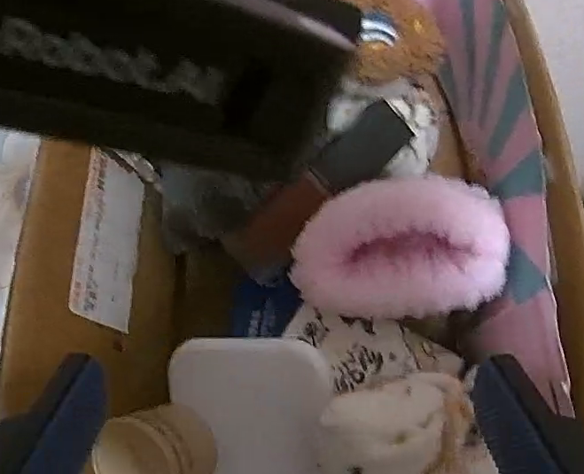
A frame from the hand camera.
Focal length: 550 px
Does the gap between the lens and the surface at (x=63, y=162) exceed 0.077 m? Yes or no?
yes

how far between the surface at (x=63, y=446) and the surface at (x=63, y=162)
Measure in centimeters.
11.4 cm

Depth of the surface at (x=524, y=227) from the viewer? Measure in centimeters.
15.5 cm

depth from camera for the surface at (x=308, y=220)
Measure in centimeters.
18.6 cm

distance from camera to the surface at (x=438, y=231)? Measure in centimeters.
16.5 cm

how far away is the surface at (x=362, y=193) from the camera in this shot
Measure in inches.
6.9 in

